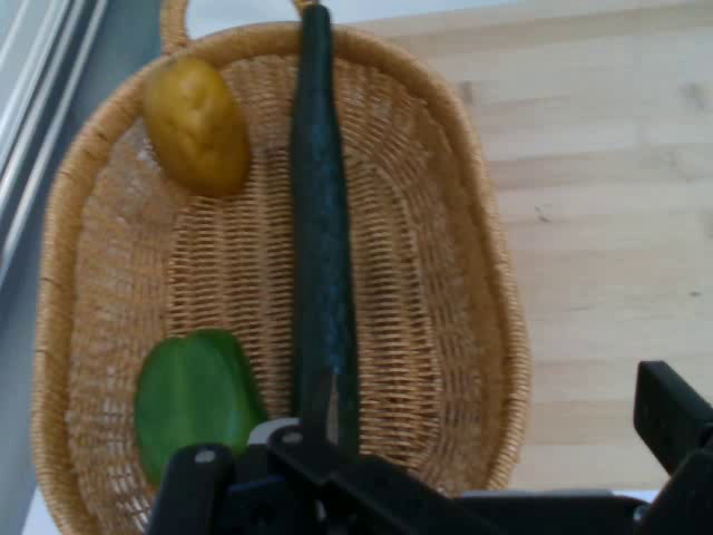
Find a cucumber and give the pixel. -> (321, 223)
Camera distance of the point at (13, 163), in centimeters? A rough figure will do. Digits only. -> 57
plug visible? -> No.
